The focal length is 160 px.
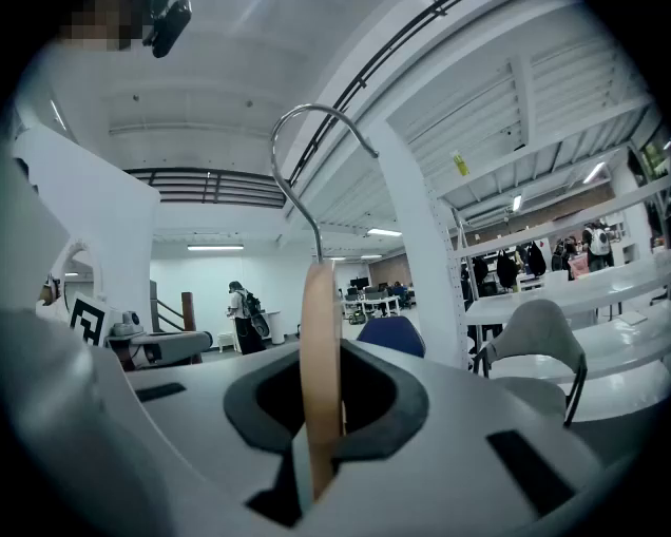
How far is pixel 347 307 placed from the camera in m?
6.685

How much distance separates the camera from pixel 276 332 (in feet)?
11.340

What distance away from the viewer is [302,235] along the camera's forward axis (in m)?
4.190

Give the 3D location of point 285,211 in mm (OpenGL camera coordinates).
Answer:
(-1005, 1142, -3005)

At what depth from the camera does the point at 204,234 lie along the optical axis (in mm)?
2880

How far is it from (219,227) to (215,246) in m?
0.648

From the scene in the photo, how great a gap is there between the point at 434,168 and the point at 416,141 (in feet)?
2.514

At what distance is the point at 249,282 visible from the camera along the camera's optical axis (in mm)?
3697

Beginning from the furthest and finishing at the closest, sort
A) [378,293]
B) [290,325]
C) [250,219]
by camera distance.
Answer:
[378,293], [290,325], [250,219]

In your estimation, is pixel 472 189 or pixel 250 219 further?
pixel 250 219

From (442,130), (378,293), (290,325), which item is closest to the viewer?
(442,130)

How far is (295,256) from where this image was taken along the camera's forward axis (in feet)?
14.847

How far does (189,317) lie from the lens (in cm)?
185.2

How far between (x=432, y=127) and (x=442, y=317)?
1997mm

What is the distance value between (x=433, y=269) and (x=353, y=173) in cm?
147.6

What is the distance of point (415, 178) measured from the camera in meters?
0.947

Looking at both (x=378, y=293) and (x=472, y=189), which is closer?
(x=472, y=189)

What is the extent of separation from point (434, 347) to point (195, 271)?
4.477m

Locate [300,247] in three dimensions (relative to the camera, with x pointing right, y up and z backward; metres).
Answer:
(-1.053, 0.628, -4.648)

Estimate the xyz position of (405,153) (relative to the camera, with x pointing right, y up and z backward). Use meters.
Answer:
(0.541, 0.877, -1.001)

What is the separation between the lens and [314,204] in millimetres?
2335

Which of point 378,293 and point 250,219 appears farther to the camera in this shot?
point 378,293

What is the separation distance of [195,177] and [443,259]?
4.119m
